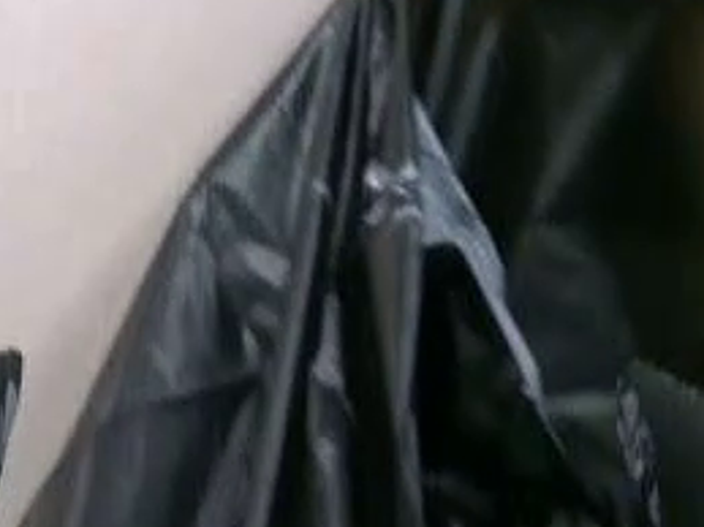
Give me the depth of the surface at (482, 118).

26.7 cm.

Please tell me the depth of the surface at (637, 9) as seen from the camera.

26.0 cm or so.

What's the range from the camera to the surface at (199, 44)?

I'd estimate 25.6 cm.

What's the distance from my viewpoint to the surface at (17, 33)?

Looks like 23.5 cm.

